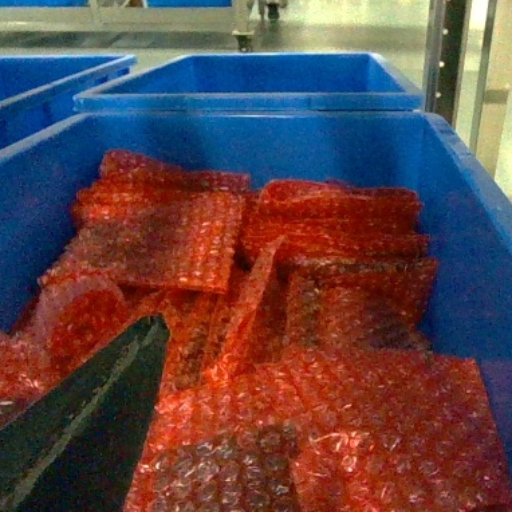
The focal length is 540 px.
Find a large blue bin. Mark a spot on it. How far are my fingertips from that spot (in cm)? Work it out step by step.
Where the fingertips would meet: pixel (378, 331), depth ≈ 10.1 cm
Large blue bin: pixel (197, 82), depth ≈ 93.3 cm
Ahead = object depth - fingertip depth = 93.3 - 10.1 = 83.2 cm
Right of the fingertips ≈ -24.0 cm
Down from the fingertips ≈ -24.4 cm
Total distance = sqrt(ahead^2 + right^2 + down^2) = sqrt(83.2^2 + (-24.0)^2 + (-24.4)^2) = 90.0 cm
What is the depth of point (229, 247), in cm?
39.9
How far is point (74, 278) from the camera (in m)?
0.376
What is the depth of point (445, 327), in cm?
37.1
